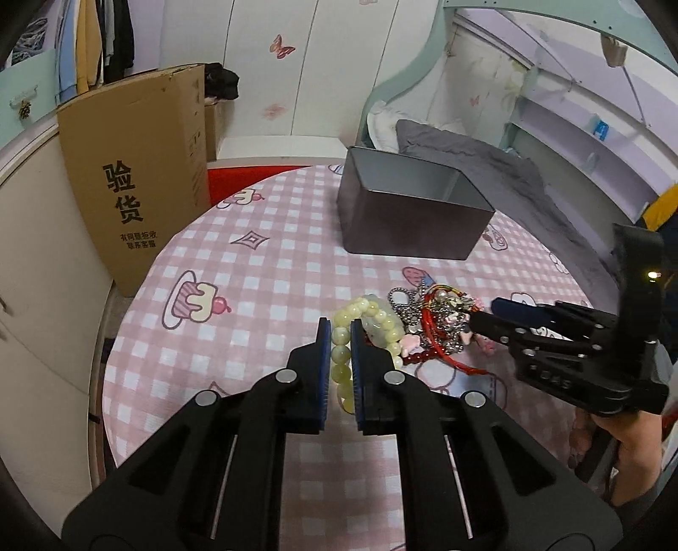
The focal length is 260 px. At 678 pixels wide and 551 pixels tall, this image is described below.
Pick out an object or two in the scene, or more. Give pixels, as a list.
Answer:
- pale bead bracelet (341, 353)

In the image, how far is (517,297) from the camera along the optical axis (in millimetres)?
240

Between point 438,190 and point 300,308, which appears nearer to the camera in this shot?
point 300,308

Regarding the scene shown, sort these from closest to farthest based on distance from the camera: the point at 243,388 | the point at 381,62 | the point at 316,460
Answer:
1. the point at 316,460
2. the point at 243,388
3. the point at 381,62

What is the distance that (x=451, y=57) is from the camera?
1069 mm

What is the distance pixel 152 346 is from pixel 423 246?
0.24 meters

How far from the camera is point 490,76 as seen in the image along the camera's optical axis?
116.8 cm

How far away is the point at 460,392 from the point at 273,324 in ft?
0.47

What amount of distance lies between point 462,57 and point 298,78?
0.97 metres

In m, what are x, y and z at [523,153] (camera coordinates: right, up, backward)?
(1.347, 0.794, -1.473)

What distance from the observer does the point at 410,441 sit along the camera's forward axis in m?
0.05

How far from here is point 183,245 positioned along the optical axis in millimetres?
204

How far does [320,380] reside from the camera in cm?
7.8

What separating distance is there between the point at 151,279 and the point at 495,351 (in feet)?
0.96

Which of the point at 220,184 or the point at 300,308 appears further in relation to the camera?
the point at 220,184

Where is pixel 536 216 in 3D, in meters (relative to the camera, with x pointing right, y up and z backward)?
(0.851, 0.192, -0.902)

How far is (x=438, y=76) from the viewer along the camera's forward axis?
116.4 centimetres

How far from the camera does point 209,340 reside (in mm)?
152
